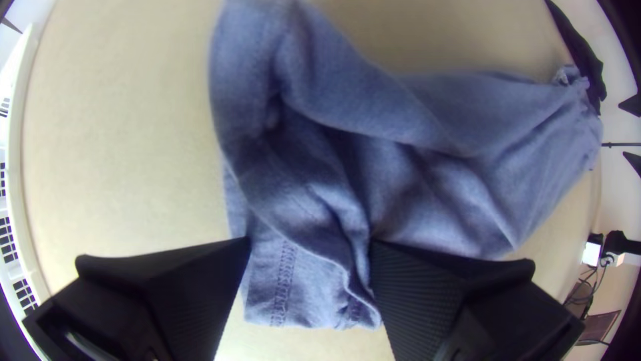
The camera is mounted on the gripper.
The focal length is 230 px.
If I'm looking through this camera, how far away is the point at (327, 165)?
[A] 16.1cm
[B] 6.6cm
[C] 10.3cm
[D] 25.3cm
C
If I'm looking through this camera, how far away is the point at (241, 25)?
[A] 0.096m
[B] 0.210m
A
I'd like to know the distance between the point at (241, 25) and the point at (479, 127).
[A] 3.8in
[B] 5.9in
B
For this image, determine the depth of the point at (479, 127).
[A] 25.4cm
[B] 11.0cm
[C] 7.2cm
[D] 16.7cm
B
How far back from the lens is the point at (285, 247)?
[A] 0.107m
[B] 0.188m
A
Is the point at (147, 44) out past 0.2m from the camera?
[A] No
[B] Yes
A
